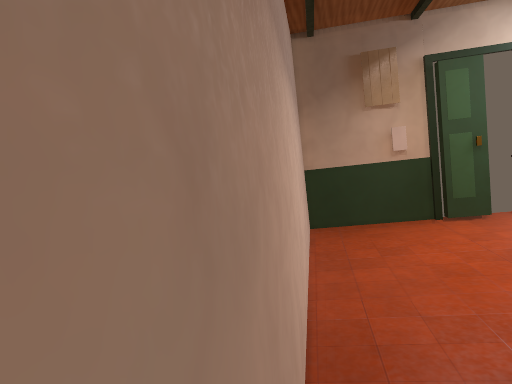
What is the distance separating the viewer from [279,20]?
2.900m

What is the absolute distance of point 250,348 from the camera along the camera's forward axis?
2.336ft

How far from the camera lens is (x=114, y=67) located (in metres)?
0.306

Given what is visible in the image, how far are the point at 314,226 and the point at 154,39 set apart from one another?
17.959 ft

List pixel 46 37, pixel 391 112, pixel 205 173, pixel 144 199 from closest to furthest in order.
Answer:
pixel 46 37, pixel 144 199, pixel 205 173, pixel 391 112

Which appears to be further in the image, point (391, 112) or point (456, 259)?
point (391, 112)

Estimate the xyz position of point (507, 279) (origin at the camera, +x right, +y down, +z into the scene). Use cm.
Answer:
(207.4, 72.2, 293.8)

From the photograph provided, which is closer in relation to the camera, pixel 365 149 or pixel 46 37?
pixel 46 37

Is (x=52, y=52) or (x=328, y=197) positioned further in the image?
(x=328, y=197)

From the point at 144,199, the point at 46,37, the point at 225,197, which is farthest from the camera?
the point at 225,197

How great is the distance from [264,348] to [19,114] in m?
0.797

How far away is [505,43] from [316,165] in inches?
121.20

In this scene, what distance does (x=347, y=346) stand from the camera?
2218 millimetres

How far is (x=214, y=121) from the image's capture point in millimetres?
611

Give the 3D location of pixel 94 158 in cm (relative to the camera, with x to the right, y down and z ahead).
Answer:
(-12.0, -2.5, 26.5)

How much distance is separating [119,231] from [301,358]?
5.891 ft

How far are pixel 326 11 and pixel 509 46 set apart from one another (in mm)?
2621

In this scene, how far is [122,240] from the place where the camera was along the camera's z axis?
292mm

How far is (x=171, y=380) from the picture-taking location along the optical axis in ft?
1.163

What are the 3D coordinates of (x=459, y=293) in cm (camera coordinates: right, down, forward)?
(158.8, 79.2, 278.1)

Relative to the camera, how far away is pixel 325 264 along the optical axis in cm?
386.6

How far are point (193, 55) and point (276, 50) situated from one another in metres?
1.849

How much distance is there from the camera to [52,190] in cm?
22.0
